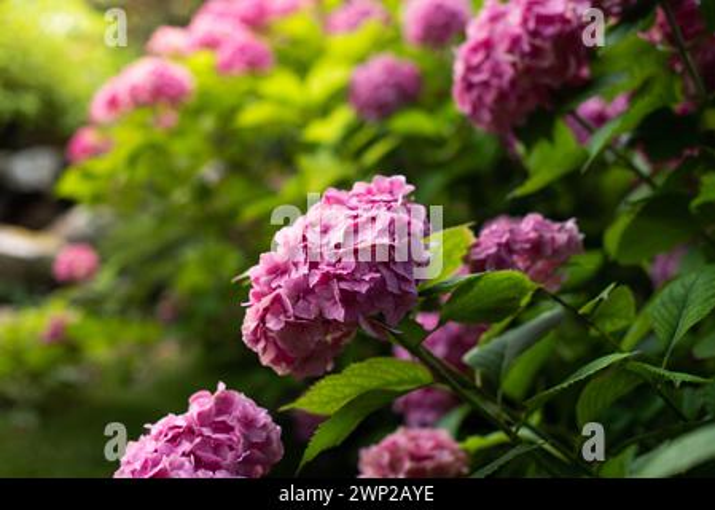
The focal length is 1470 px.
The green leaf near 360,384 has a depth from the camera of 103 cm.
